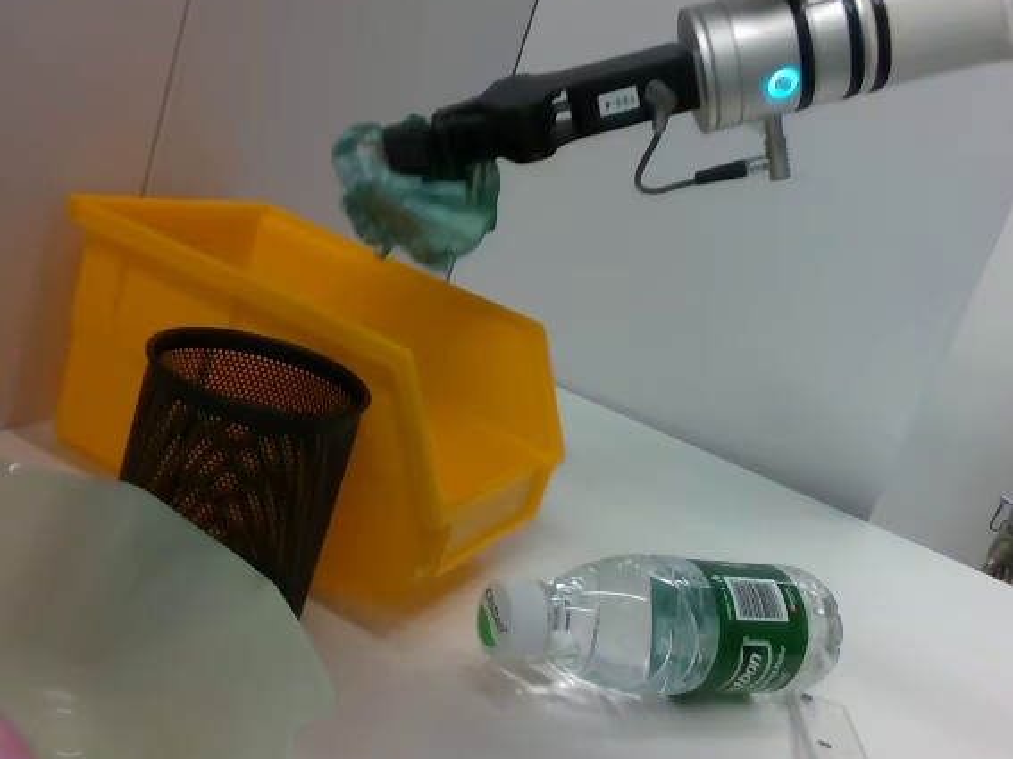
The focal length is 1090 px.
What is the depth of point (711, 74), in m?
0.47
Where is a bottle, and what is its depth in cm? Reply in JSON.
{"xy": [640, 625], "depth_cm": 45.3}
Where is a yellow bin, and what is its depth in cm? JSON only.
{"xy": [458, 447], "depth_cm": 56.8}
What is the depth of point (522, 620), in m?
0.43
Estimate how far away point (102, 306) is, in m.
0.49
